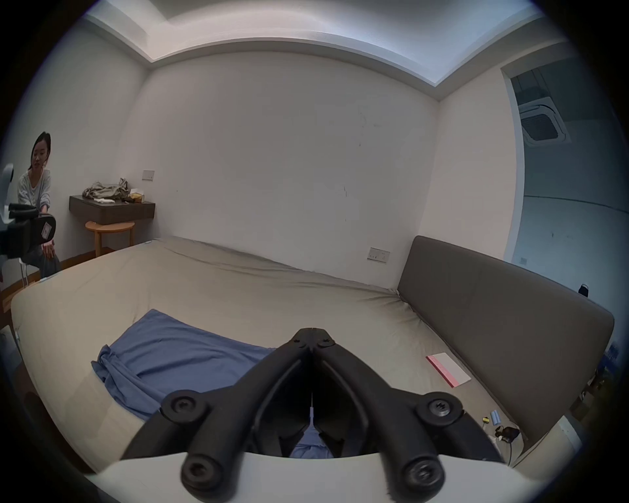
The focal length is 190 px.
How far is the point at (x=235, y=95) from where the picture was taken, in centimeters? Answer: 109.0 centimeters
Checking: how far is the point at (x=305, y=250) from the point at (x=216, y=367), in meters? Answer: 1.066 meters
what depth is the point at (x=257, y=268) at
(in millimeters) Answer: 1190 millimeters
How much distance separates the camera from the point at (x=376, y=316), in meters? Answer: 0.958 meters
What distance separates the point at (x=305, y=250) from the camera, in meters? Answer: 1.397 meters
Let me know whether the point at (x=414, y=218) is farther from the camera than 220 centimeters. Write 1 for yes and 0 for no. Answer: 0
